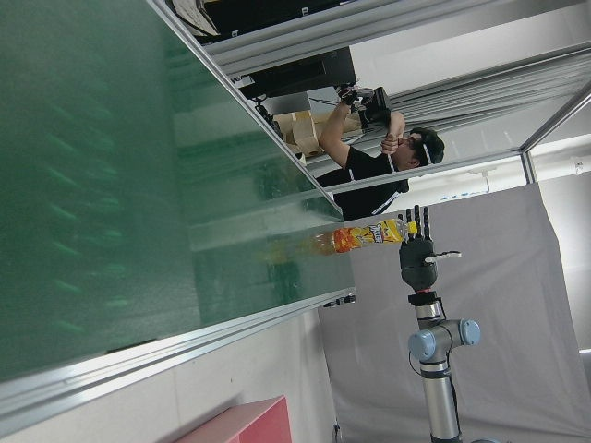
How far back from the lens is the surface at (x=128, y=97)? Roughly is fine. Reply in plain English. The surface at (x=128, y=97) is at a depth of 273 mm.
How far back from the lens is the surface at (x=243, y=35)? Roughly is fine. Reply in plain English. The surface at (x=243, y=35) is at a depth of 612 mm.
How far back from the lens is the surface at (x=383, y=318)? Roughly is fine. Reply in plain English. The surface at (x=383, y=318) is at a depth of 1656 mm.
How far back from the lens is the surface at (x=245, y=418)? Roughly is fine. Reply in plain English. The surface at (x=245, y=418) is at a depth of 670 mm.
